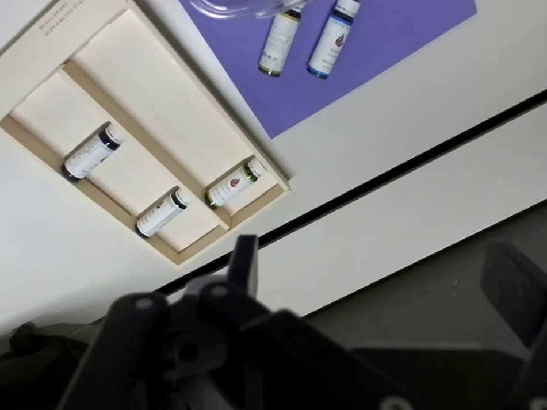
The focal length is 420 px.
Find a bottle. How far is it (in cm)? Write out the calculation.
Position in the image: (246, 175)
Endpoints: (208, 203), (261, 164)
Size in the image = √((261 − 208)² + (203 − 164)²) = 66 px
Physical size ≈ 7.7 cm
Distance from the camera = focal length × physical size / size in the image = 420 × 7.7 / 66 = 49.0 cm
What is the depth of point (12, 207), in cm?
47.3
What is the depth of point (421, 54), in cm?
45.8
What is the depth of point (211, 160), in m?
0.481
